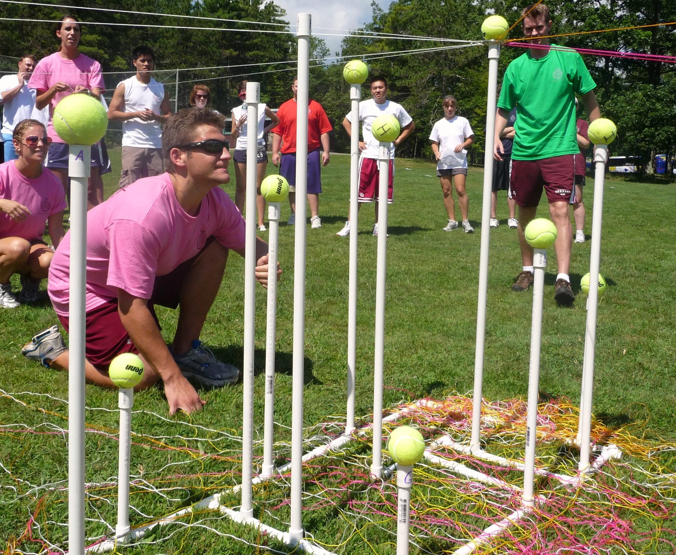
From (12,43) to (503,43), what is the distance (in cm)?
2412

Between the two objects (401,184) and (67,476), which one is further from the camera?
(401,184)

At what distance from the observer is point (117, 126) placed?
34.4ft

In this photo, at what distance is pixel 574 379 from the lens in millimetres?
3689

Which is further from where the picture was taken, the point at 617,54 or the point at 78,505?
the point at 617,54

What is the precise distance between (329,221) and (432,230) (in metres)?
1.62

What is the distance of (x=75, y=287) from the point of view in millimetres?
1570

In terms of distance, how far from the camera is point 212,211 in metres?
3.43

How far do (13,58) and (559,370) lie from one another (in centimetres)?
1099

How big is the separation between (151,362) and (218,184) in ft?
2.90

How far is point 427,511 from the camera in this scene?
2344 millimetres

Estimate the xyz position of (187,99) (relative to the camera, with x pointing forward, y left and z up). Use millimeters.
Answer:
(9633, 2201, 2600)

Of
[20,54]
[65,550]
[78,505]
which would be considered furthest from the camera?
[20,54]

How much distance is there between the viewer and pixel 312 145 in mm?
8648

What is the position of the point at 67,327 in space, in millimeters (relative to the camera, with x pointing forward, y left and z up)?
(3693, 1512, -282)

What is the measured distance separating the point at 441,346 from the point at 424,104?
28291 mm

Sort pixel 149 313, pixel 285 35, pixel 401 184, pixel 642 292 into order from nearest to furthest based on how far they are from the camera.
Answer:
pixel 149 313
pixel 642 292
pixel 285 35
pixel 401 184

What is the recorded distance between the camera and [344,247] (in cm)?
759

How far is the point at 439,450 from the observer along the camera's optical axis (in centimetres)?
289

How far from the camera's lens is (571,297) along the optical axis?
16.7ft

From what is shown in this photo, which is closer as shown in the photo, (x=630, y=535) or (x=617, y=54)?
(x=630, y=535)

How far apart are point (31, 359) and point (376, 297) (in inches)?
90.3

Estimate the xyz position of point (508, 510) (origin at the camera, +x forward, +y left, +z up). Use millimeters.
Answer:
(2391, -617, -844)
